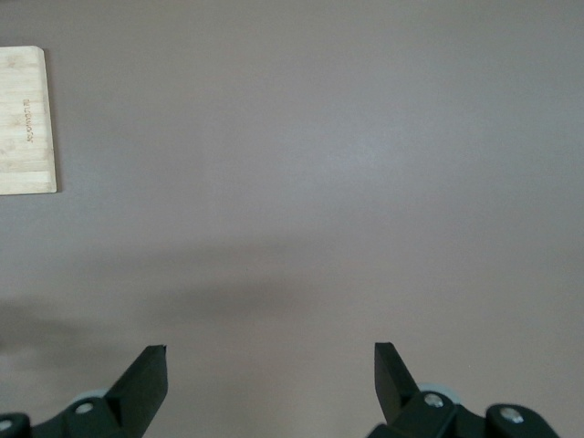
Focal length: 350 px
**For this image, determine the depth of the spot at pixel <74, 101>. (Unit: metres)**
It's 0.587 metres away.

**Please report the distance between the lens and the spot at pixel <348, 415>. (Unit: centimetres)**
Estimated at 62.0 centimetres.

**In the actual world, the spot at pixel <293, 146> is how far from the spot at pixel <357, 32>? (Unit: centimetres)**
About 21.1 centimetres apart.

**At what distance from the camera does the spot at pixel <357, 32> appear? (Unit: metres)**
Depth: 0.570 metres.

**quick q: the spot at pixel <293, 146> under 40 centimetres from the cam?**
no

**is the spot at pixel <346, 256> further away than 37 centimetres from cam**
yes

